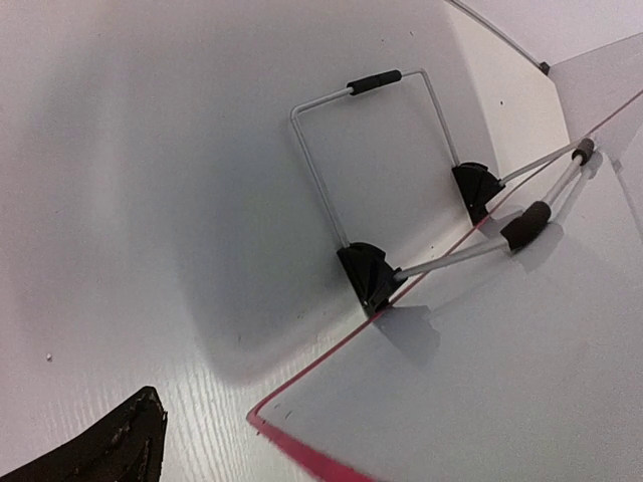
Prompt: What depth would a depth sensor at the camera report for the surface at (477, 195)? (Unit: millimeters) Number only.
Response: 290

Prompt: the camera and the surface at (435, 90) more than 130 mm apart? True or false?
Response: true

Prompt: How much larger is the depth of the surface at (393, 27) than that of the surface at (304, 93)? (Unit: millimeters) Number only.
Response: 61

